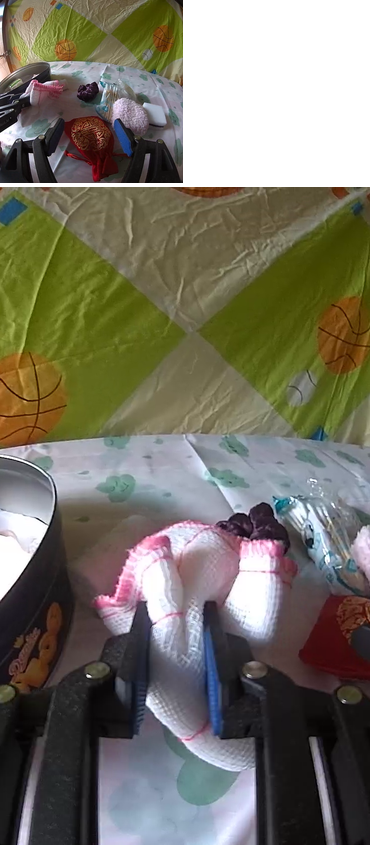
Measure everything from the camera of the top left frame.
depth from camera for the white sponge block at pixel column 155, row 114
The depth of the white sponge block at pixel column 155, row 114 is 142 millimetres.
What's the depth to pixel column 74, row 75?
The range from the camera to pixel column 74, row 75 is 348 millimetres.
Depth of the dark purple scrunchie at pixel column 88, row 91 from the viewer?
In camera coordinates, the dark purple scrunchie at pixel column 88, row 91 has a depth of 209 millimetres.
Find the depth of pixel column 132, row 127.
Judging by eye, pixel column 132, row 127 is 119 millimetres from the camera.
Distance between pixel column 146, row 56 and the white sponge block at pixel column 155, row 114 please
The white sponge block at pixel column 155, row 114 lies at a distance from pixel column 146, row 56 of about 350 millimetres.
